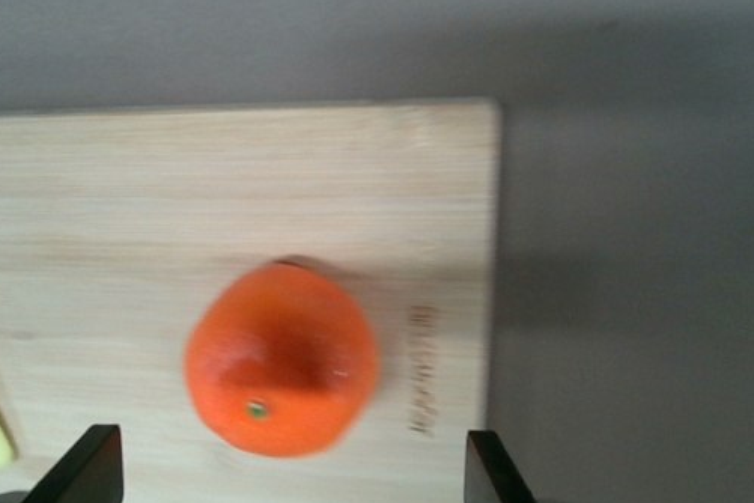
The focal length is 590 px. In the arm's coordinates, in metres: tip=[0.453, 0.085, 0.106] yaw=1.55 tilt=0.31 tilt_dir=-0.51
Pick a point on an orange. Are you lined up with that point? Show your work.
Orange: at (282, 351)
Going straight down, the gripper lands at: (320, 372)
Offset right in the image ~ -0.013 m
Offset up in the image ~ 0.008 m
Image right, in the arm's axes = (cos(yaw), sin(yaw)) = (cos(1.55), sin(1.55)) = (0.021, 1.000)
Image up, in the arm's axes = (-sin(yaw), cos(yaw)) = (-1.000, 0.021)
Move = offset right * image right + offset up * image up = -0.013 * (0.021, 1.000) + 0.008 * (-1.000, 0.021) = (-0.008, -0.013) m
New position = tip + move = (0.453, 0.085) + (-0.008, -0.013) = (0.445, 0.072) m
Distance to move = sqrt((-0.008)**2 + (-0.013)**2) = 0.015 m
Lined up (within 0.02 m)? 0.015 < 0.02, so yes
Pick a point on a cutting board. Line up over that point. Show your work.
Cutting board: at (83, 234)
Going straight down, the gripper lands at: (320, 372)
Offset right in the image ~ -0.115 m
Offset up in the image ~ 0.030 m
Image right, in the arm's axes = (cos(yaw), sin(yaw)) = (cos(1.55), sin(1.55)) = (0.021, 1.000)
Image up, in the arm's axes = (-sin(yaw), cos(yaw)) = (-1.000, 0.021)
Move = offset right * image right + offset up * image up = -0.115 * (0.021, 1.000) + 0.030 * (-1.000, 0.021) = (-0.032, -0.114) m
New position = tip + move = (0.453, 0.085) + (-0.032, -0.114) = (0.421, -0.029) m
Distance to move = sqrt((-0.032)**2 + (-0.114)**2) = 0.118 m
Already lined up (within 0.02 m)? 0.118 >= 0.02, so no
